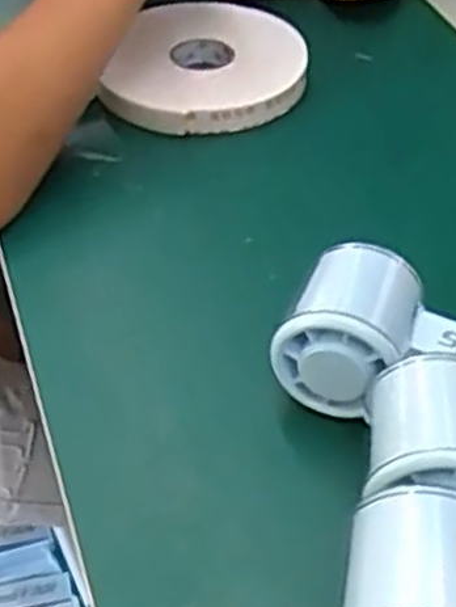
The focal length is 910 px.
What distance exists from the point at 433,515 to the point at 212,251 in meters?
0.224

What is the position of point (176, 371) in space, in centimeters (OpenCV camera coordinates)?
(-2.4, 3.2, 43.0)

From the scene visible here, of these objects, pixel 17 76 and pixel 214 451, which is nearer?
pixel 214 451

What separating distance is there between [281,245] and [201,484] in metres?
0.166

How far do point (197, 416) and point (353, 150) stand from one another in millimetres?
233

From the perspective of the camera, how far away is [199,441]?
15.80 inches

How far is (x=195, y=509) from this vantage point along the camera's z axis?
14.64 inches

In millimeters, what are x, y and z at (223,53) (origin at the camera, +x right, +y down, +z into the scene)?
(-2, -166, 626)

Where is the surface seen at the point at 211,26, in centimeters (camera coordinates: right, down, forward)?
(-1.0, -18.7, 64.0)

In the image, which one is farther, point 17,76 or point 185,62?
point 185,62

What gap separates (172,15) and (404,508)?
44.5 cm

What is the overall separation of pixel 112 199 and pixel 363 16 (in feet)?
0.888

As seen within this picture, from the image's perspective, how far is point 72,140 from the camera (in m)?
0.565

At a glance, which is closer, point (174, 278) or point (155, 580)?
point (155, 580)

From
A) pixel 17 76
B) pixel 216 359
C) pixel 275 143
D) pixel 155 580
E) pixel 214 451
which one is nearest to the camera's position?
pixel 155 580

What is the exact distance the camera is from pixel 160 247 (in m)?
0.484

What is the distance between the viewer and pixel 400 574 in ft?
0.962

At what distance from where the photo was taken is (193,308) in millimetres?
454

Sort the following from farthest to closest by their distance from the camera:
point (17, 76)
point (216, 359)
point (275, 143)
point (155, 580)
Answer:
point (275, 143), point (17, 76), point (216, 359), point (155, 580)

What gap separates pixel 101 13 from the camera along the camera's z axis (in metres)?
0.550

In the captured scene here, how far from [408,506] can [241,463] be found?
10.3cm

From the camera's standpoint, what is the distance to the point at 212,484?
382 mm

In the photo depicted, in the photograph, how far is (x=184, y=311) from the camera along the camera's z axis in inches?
17.80
